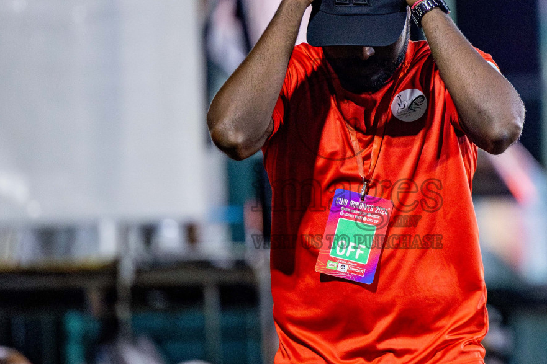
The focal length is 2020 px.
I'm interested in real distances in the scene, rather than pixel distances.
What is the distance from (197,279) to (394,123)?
697cm

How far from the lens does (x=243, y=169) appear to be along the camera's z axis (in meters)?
21.8

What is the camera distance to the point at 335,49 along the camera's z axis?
5025 mm

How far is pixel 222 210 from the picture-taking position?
65.2ft

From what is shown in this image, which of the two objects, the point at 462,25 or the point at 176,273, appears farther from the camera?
the point at 462,25

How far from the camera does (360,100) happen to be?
5.21 meters

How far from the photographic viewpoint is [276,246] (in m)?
5.19

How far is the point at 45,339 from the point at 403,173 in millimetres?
7827

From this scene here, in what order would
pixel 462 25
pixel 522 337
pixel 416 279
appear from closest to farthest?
pixel 416 279 → pixel 522 337 → pixel 462 25

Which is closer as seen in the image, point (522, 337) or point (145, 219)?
point (145, 219)

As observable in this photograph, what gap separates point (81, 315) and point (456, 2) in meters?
20.7

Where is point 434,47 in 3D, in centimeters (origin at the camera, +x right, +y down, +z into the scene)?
(39, -33, 491)

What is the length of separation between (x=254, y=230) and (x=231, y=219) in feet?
31.6

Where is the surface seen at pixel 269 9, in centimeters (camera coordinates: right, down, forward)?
(-2, -94, 1097)

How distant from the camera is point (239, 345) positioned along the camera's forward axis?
18014 millimetres

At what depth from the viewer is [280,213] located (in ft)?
17.1

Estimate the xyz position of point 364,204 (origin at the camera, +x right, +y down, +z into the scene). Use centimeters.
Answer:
(23, 6, 507)

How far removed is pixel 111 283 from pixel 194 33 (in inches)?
154

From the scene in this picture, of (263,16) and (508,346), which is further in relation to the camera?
(508,346)

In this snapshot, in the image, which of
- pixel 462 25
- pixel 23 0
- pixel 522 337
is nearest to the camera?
pixel 23 0

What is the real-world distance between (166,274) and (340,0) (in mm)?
7285

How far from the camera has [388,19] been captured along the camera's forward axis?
4863mm

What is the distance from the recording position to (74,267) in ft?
38.1
